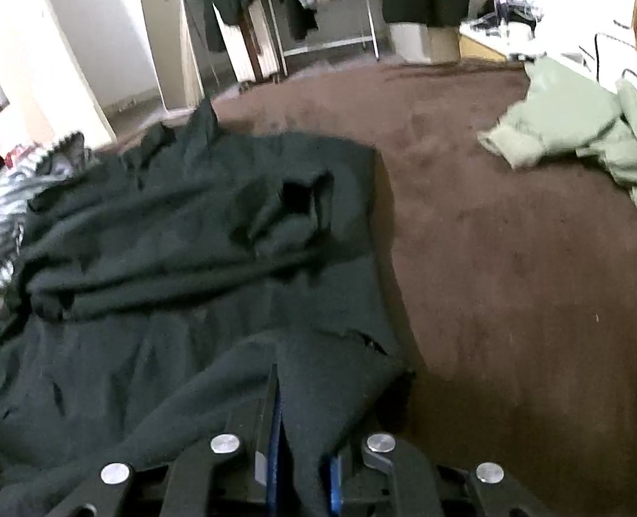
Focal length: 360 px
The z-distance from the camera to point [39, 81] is one thousand six hundred fourteen millimetres.
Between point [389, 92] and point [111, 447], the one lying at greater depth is point [389, 92].
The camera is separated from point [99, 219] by three hundred ninety-three millimetres.
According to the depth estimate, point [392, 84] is six hundred twenty-three millimetres from the camera.
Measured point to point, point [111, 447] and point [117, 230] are two hundred sixty-four millimetres apart.
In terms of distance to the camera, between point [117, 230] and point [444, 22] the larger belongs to point [444, 22].
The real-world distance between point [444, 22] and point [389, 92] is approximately one thousand seventy-nine millimetres.
